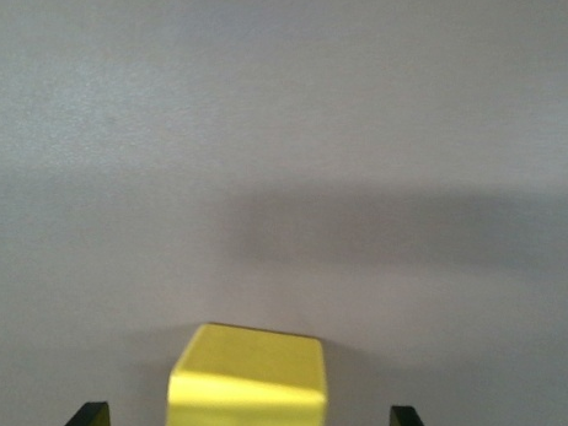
How far into the scene is the spot at 456,57, counting from the camera? No need to be exact. From the viewpoint of this photo, the spot at 456,57 is 18 cm away.
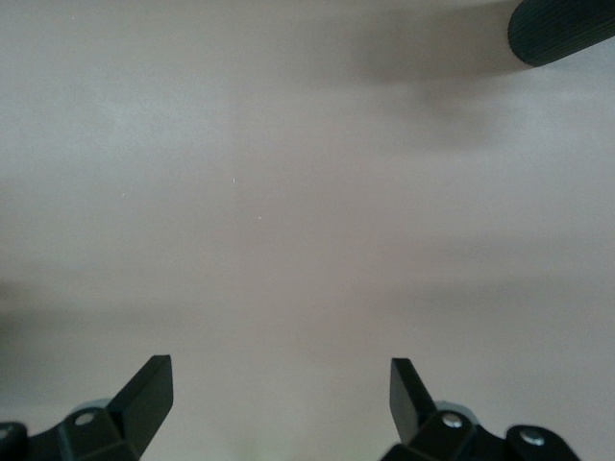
How far into the scene is the spot at 219,373, counting from the camera? No need to be exact. From the viewpoint of this photo, the spot at 219,373 is 62 cm away.
